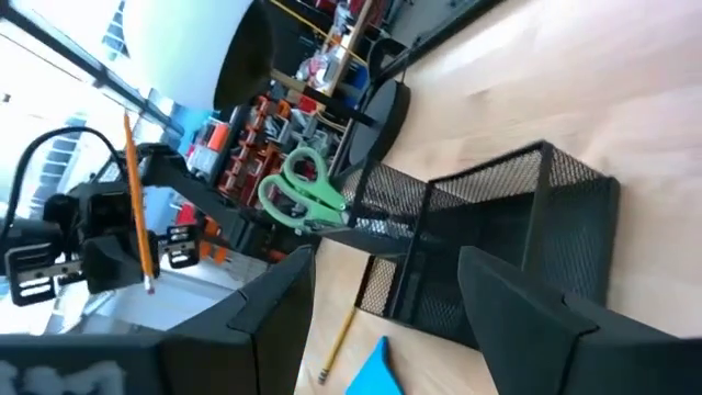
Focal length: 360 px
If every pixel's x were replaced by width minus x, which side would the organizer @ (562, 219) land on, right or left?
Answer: left
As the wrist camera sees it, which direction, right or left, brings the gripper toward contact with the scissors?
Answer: left
